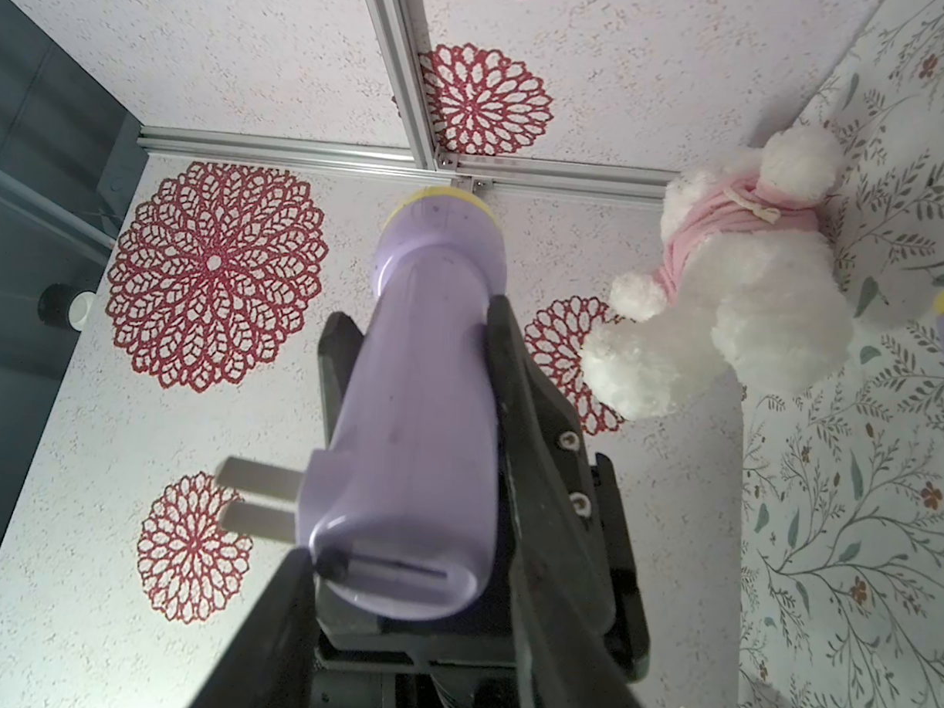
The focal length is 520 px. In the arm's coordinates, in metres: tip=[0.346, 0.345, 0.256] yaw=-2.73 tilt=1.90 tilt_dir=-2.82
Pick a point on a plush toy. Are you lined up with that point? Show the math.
Plush toy: at (740, 303)
Going straight down, the gripper lands at: (416, 581)
Gap right in the picture ≈ 0.295 m
Gap up in the picture ≈ 0.051 m
Picture right, in the arm's axes = (cos(yaw), sin(yaw)) = (cos(-2.73), sin(-2.73)) = (-0.916, -0.400)
Picture up, in the arm's axes = (-sin(yaw), cos(yaw)) = (0.400, -0.916)
Move = gap right × picture right + gap up × picture up = 0.295 × (-0.916, -0.400) + 0.051 × (0.400, -0.916) = (-0.250, -0.165) m
New position = tip + move = (0.346, 0.345) + (-0.250, -0.165) = (0.096, 0.180) m
Length of the move = √((-0.250)² + (-0.165)²) = 0.300 m
Lined up (within 0.02 m)? 0.300 ≥ 0.02, so no
